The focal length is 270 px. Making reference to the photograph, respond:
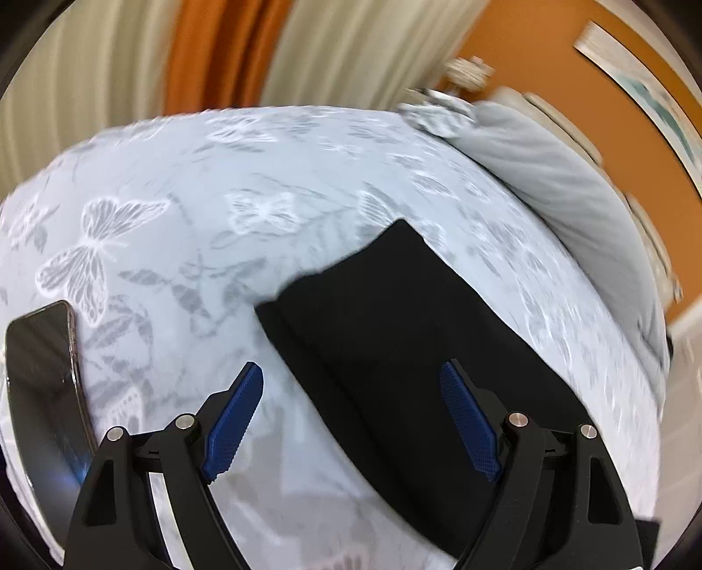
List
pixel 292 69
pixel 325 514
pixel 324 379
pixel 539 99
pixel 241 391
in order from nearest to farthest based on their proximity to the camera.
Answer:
pixel 241 391 → pixel 325 514 → pixel 324 379 → pixel 292 69 → pixel 539 99

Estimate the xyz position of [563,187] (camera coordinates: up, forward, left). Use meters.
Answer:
(0.302, 0.545, -0.588)

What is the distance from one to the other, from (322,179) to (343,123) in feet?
0.782

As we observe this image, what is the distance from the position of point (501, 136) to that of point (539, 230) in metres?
0.287

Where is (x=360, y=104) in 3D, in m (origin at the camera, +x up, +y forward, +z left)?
(1.116, 1.307, -0.046)

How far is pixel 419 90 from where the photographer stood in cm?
152.5

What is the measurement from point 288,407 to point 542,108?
6.244ft

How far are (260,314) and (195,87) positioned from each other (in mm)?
963

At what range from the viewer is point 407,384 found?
16.7 centimetres

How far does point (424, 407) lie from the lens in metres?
0.158

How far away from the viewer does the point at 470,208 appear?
422 mm

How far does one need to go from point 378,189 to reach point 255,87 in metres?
0.937

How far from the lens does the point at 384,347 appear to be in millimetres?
180

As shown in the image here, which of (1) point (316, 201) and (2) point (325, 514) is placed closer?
(2) point (325, 514)

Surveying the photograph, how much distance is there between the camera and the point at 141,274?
0.149 meters

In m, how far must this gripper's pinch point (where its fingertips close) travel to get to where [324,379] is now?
0.041

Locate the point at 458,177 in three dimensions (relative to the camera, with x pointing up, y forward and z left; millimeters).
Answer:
(243, 496, -219)

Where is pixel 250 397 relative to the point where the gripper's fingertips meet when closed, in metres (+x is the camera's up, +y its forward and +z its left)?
(-0.007, -0.030, 0.042)

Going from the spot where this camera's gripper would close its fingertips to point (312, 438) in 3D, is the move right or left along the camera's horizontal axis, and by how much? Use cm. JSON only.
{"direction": "left", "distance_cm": 2.3}

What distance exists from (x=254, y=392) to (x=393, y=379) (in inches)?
3.64

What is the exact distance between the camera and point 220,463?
64 millimetres

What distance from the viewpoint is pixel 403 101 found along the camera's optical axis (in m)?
1.505

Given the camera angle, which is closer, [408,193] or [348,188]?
[348,188]

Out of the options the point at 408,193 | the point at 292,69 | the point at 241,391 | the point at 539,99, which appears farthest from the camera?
the point at 539,99

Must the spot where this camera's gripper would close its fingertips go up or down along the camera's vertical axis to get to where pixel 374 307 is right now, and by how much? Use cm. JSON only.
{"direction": "up", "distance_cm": 2.6}

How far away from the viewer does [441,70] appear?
140.0 cm

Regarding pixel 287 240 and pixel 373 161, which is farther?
pixel 373 161
